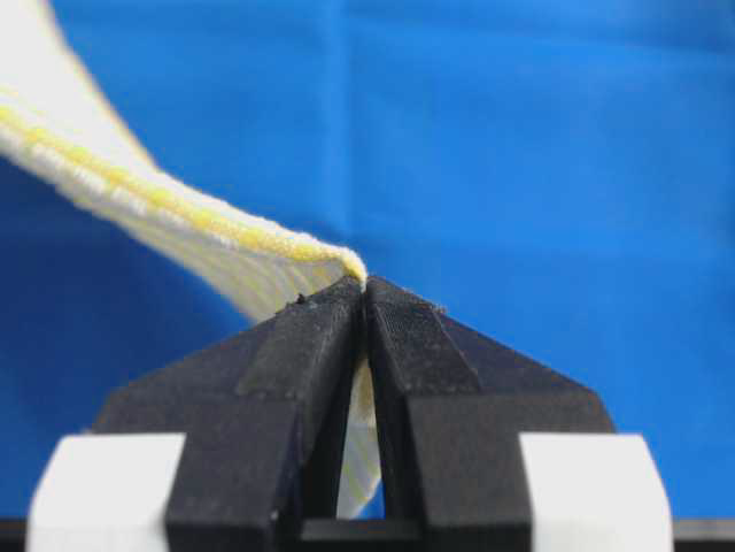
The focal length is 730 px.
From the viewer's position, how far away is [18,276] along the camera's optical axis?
0.305m

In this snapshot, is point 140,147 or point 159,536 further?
point 140,147

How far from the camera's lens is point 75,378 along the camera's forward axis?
29.2cm

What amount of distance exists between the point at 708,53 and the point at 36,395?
0.408 metres

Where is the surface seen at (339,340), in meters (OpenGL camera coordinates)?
(-0.003, -0.012, -0.123)

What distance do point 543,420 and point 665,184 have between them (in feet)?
1.111

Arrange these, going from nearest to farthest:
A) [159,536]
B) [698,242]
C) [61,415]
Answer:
1. [159,536]
2. [61,415]
3. [698,242]

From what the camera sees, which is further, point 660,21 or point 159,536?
point 660,21

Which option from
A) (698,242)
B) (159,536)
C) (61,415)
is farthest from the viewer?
(698,242)

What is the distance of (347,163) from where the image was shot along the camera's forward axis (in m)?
0.357

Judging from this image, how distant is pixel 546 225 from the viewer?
0.363 metres

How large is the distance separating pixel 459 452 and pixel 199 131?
291mm

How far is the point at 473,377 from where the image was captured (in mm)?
99

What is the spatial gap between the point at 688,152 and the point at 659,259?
2.94 inches

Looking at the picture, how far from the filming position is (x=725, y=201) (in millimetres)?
390

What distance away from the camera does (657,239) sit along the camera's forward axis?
372 mm

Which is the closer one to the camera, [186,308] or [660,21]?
[186,308]

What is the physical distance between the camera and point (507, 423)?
88mm

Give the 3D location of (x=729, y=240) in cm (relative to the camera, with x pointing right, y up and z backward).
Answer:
(19.5, 1.6, -37.9)

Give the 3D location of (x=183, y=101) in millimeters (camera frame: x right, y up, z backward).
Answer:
(-84, 83, -356)

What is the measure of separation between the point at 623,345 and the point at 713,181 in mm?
121

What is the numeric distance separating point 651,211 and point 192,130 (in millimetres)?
237

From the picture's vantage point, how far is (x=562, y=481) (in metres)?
0.075
